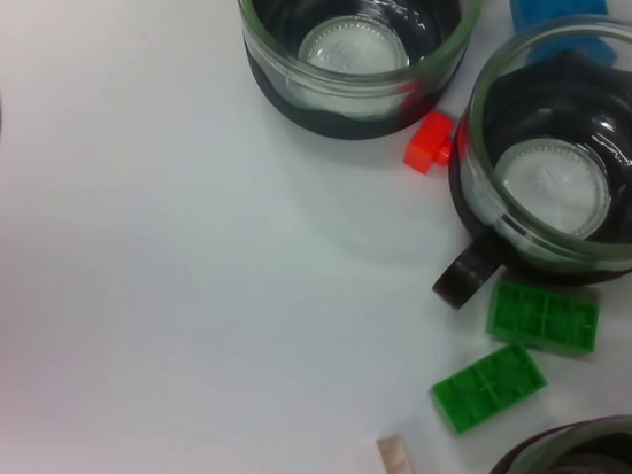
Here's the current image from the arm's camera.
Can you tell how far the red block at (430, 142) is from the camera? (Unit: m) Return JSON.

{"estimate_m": 0.239}

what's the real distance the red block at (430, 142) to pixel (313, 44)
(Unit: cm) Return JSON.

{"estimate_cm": 6.2}

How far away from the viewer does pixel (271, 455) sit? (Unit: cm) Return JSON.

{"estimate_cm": 21.9}

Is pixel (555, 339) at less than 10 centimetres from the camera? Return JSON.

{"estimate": false}

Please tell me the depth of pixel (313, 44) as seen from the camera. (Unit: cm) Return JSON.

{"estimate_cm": 26.3}

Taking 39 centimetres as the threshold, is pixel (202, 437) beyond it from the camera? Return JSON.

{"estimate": false}

